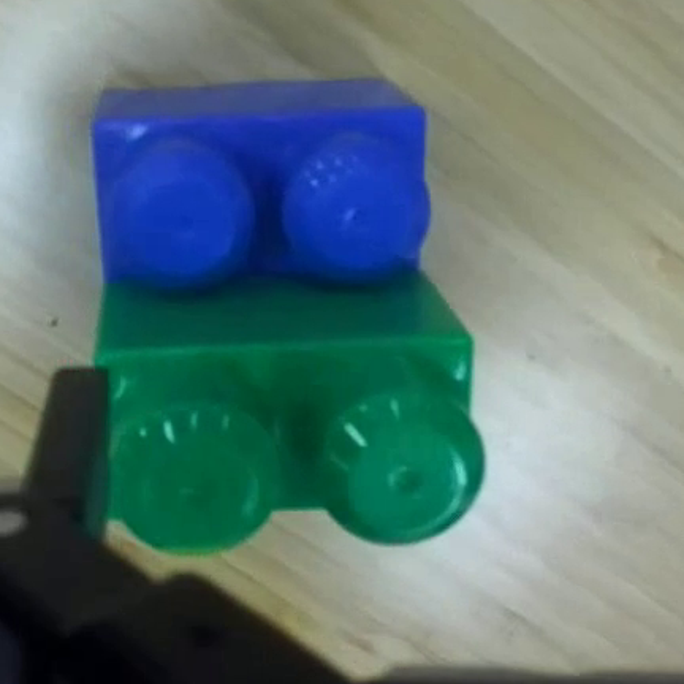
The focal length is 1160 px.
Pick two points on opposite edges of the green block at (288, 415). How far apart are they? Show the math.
Real size ≈ 4.0 cm
Edge pixels: (284, 281), (292, 508)
Size in pixels = √((292 - 284)² + (508 - 281)²) = 227 px
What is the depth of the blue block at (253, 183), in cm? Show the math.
Real size ≈ 5.5 cm
Edge pixels: (96, 190), (424, 176)
Size in pixels = √((424 - 96)² + (190 - 176)²) = 328 px
Distance = focal length × real size / size in pixels = 1160 × 5.5 / 328 = 19.5 cm
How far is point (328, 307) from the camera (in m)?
0.20
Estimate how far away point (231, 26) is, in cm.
24.2
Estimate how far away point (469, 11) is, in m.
0.24
